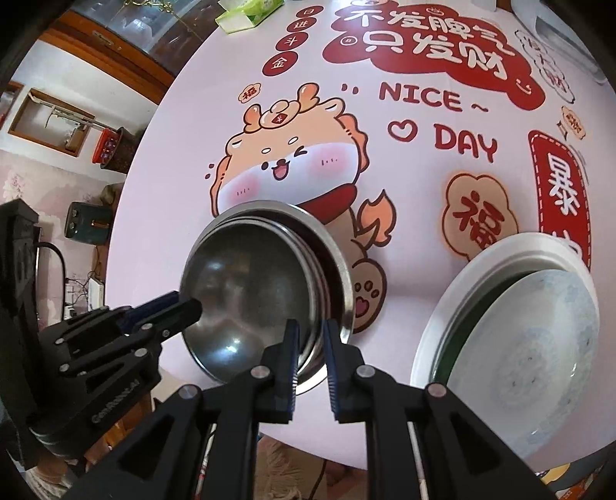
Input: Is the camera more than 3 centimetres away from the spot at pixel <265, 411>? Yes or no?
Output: Yes.
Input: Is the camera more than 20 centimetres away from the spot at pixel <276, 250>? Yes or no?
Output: No.
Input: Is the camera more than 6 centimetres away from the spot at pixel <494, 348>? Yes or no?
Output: Yes.
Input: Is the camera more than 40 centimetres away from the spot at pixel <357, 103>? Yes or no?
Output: No.
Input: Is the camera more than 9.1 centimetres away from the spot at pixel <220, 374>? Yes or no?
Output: Yes.
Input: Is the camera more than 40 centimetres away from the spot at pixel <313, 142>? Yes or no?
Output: No.
